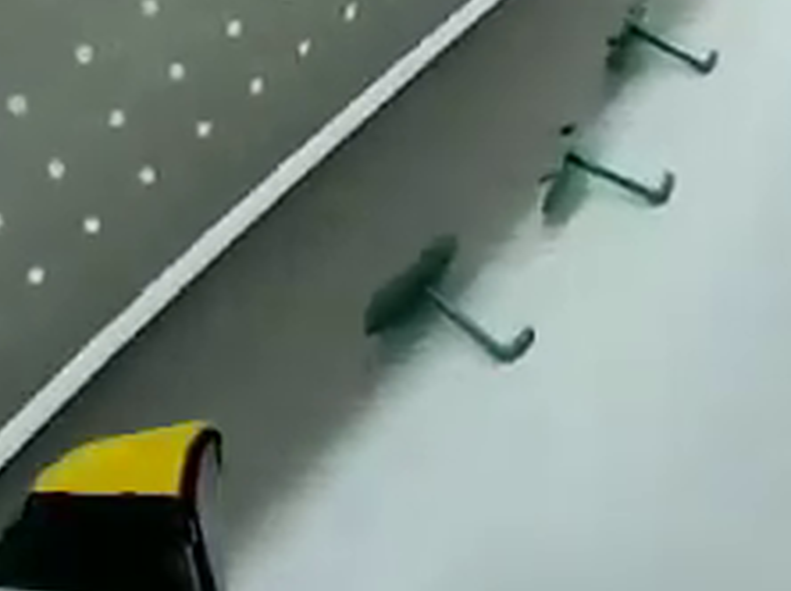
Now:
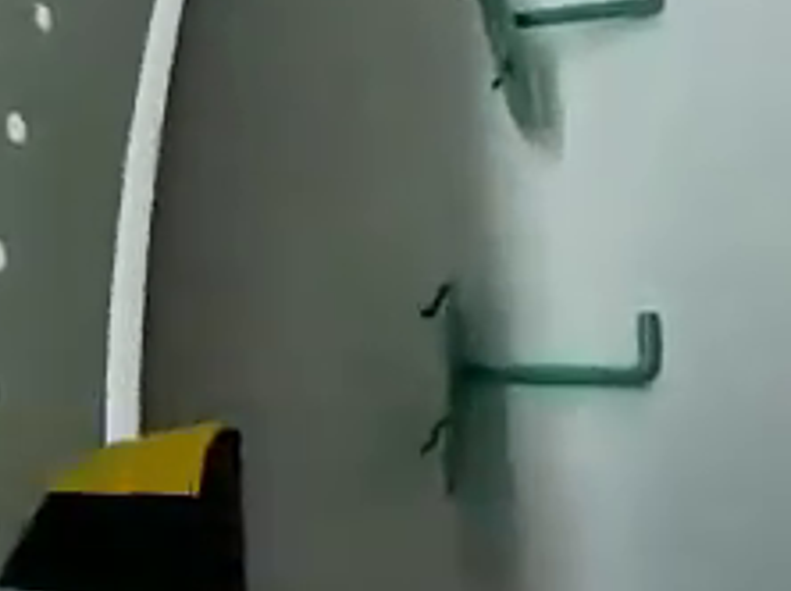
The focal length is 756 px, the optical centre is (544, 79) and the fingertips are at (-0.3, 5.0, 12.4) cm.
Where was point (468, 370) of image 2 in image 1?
[427, 292]
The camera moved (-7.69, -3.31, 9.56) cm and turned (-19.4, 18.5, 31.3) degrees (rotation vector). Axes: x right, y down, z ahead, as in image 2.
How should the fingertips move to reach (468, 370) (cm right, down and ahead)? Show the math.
In image 1: (427, 292)
Lens distortion: large, but it mostly cancels out here
With the camera's turn undone = (427, 292) rotated by (19.4, -18.5, -31.3) degrees = (247, 146)
Parallax in y = 146 - 370 = -224 px
Pixels from centre = 146 - 79 = 67 px
Depth = (focal length * move down - pixels from centre * move ahead) / parallax = (756 * (-3.31) - 67 * 9.56) / (-224) = (-2502.36 - 640.52) / (-224) = -3142.88 / (-224) = 14.0 cm
Right of the camera ~ -1.5 cm
Down from the camera ~ 5.7 cm
Offset = (right, down, depth) - fingertips = (-1.5, 5.7, 14.0) - (-0.3, 5.0, 12.4) = (-1.2, 0.7, 1.6) cm
If I closed now, would that point be between the fingertips? no
